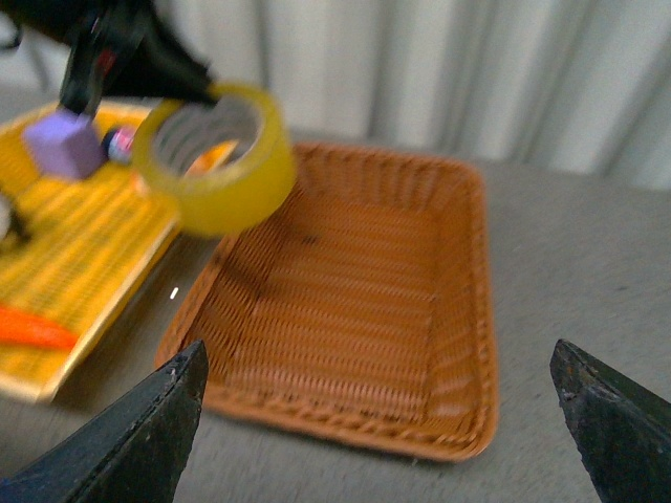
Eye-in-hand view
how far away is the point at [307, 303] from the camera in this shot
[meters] 0.407 m.
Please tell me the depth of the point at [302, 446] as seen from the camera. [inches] 12.5 in.
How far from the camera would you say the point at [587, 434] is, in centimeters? 8.7 cm.
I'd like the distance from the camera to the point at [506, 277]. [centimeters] 46.6 cm.
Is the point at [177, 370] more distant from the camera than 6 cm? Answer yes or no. Yes.
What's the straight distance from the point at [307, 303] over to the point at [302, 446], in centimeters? 13.4 cm.
